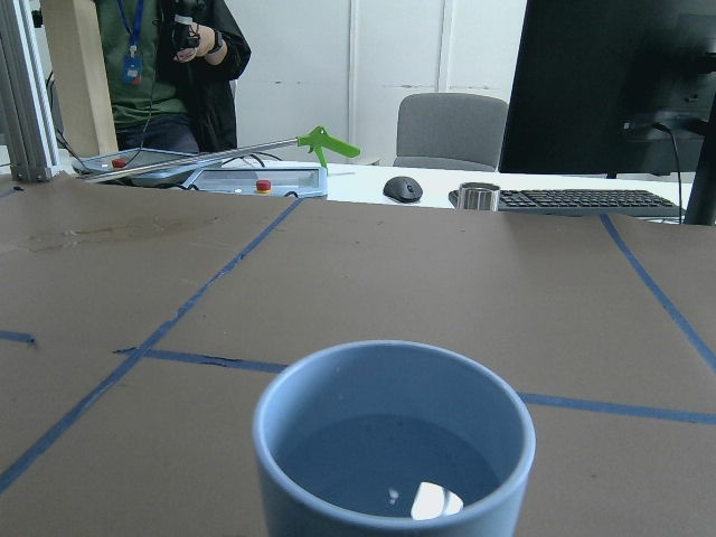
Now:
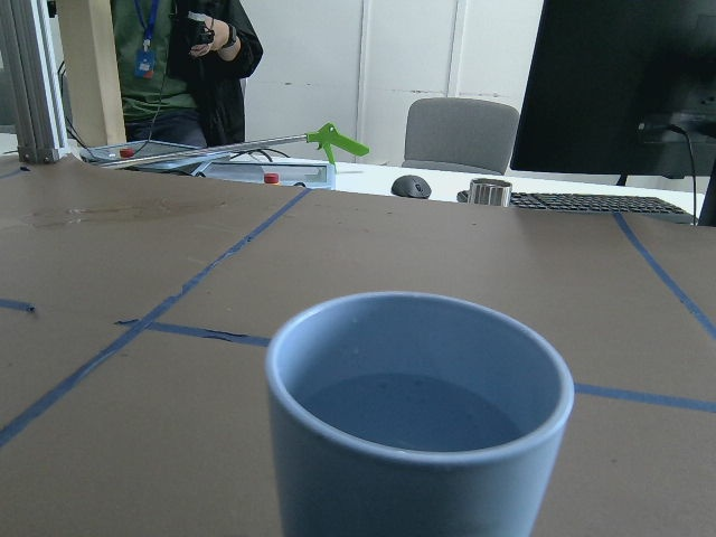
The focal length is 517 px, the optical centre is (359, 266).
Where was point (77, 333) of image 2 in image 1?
[77, 364]
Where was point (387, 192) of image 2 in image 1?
[379, 196]
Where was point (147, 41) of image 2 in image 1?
[133, 47]
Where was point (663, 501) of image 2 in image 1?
[641, 515]
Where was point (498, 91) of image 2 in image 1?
[488, 83]
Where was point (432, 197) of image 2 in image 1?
[423, 198]
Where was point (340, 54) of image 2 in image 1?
[329, 51]
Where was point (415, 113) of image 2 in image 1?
[406, 109]
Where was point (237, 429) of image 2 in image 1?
[235, 457]
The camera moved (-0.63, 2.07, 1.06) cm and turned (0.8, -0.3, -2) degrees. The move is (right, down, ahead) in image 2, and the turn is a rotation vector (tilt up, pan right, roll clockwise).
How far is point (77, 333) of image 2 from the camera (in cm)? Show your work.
In image 1: (77, 364)
Lens distortion: small
Without the rotation = (77, 364) rotated by (-0.8, 0.3, 2) degrees = (76, 361)
Shift in y = 361 − 333 = 28 px
Pixels from centre = 361 − 266 = 95 px
Depth = (focal length × move down − pixels from centre × move ahead) ÷ shift = (517 × 2.07 − 95 × 1.06) ÷ 28 = (1070.19 − 100.7) ÷ 28 = 969.49 ÷ 28 = 34.6 cm
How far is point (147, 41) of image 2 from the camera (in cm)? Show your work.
In image 1: (133, 47)
Lens distortion: small
Without the rotation = (133, 47) rotated by (-0.8, 0.3, 2) degrees = (145, 48)
Shift in y = 48 − 41 = 7 px, too small to triangulate
Estimated depth ≈ 158.7 cm
